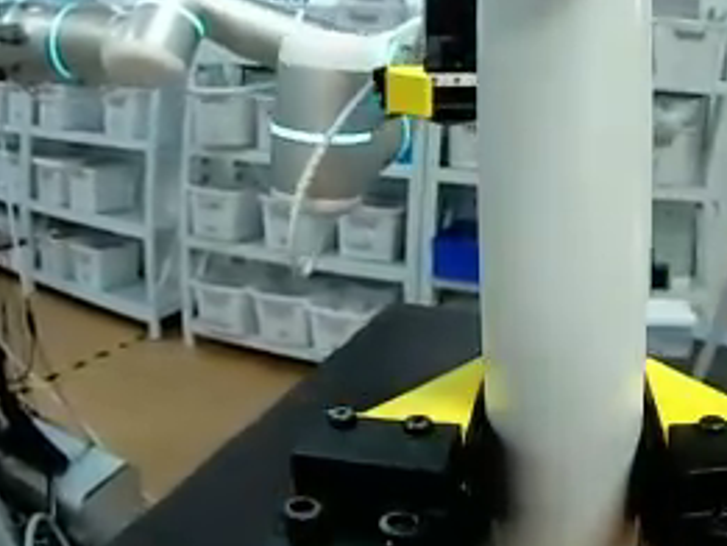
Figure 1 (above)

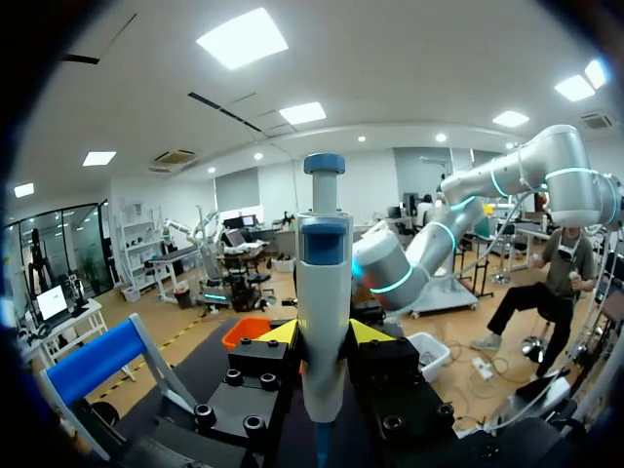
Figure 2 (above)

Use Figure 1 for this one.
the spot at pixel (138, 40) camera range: 0.8 m
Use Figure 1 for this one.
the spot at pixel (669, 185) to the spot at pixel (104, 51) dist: 1.9 m
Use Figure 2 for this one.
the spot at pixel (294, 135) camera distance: 3.4 m
